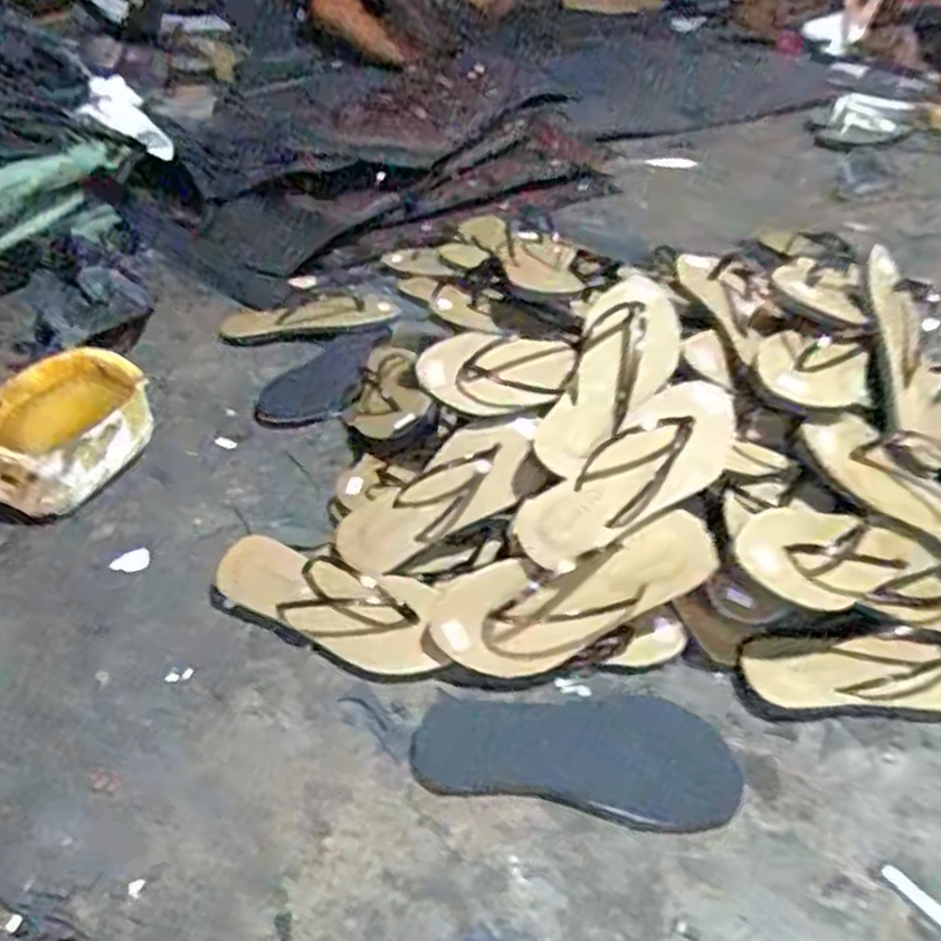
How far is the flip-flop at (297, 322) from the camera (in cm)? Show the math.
Edges: (219, 330), (398, 306)
Real size ≈ 25.8 cm
Size in the image = sqrt((398 - 219)^2 + (330 - 306)^2) = 181 px
Focal length ≈ 860 px
Depth = focal length * real size / size in the image = 860 * 25.8 / 181 = 122.6 cm
